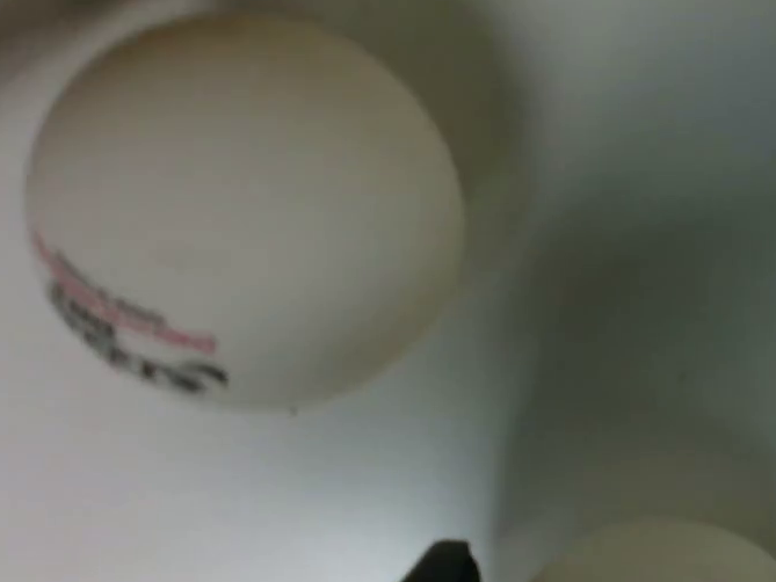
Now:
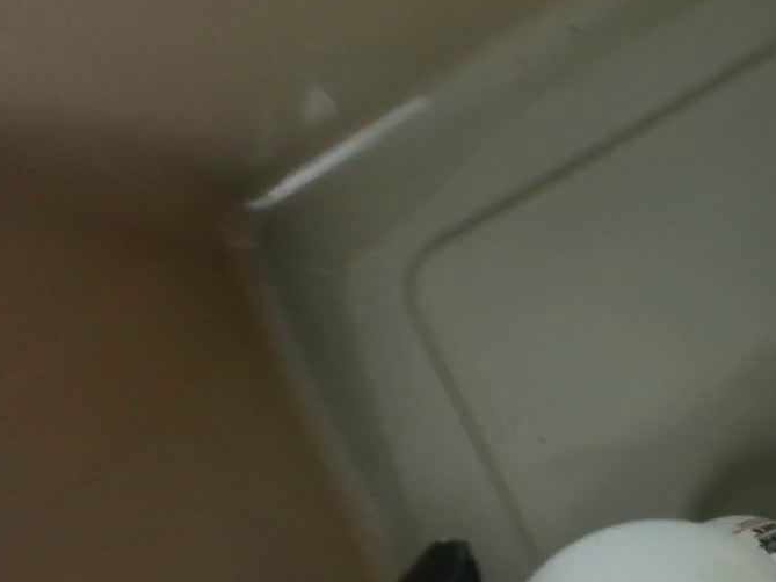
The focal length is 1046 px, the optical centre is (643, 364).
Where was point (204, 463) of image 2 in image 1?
out of view
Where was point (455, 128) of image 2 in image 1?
out of view
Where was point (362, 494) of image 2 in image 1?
out of view
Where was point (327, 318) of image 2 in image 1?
out of view
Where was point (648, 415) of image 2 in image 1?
out of view
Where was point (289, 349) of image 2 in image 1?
out of view
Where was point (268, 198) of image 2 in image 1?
out of view
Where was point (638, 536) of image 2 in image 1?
moved
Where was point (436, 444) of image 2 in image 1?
out of view
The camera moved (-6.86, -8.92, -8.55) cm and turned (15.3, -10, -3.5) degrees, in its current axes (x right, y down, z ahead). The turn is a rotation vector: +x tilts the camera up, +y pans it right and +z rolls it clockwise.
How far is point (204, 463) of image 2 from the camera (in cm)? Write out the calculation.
Same point in image 1: out of view, so can't triangulate
Depth by eye ≈ 20.5 cm
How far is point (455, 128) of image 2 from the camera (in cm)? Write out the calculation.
Same point in image 1: out of view, so can't triangulate
Depth by eye ≈ 25.5 cm
